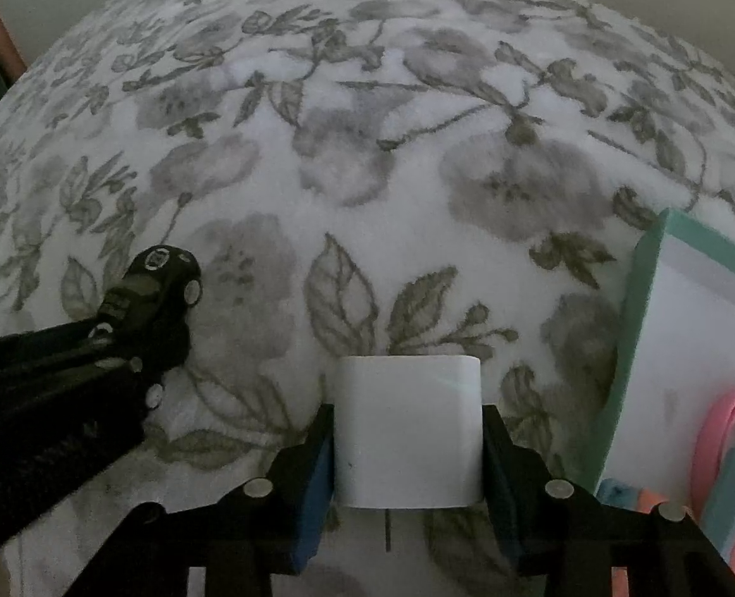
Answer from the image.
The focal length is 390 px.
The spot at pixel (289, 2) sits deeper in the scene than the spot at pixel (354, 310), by 119 mm.
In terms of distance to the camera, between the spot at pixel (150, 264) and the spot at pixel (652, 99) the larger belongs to the spot at pixel (652, 99).
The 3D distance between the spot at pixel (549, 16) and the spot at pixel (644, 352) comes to 265 mm.
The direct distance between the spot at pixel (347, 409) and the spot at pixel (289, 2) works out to 334 mm.
